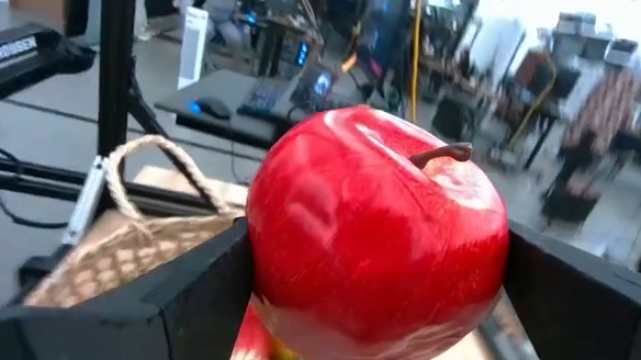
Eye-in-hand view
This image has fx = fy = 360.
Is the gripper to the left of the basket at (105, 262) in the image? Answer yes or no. no
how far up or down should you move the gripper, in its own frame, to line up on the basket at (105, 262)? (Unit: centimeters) 14.7 centimeters down
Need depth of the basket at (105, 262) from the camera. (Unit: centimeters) about 34.2 centimeters
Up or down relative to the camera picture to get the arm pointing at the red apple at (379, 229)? up
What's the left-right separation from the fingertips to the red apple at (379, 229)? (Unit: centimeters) 0.3 centimeters left
